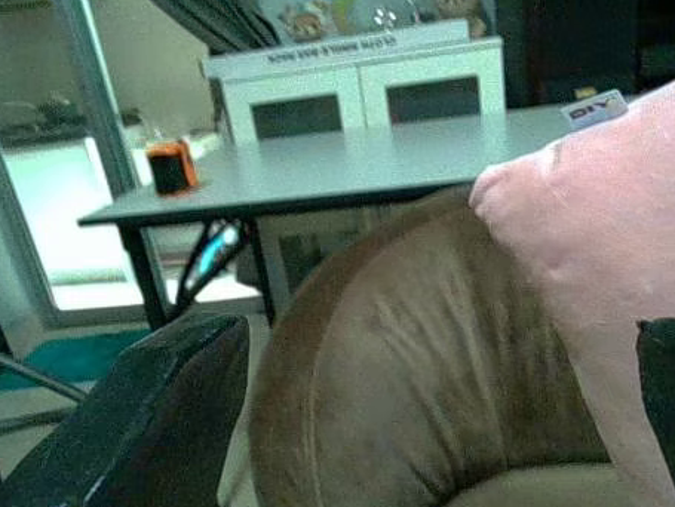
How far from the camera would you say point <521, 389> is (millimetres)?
718 mm.

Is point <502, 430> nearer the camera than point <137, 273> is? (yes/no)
Yes.

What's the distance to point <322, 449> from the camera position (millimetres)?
600 mm.

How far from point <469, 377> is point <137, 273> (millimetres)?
632 mm.

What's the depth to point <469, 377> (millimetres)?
707 mm.

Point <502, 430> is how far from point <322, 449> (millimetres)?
252 mm.

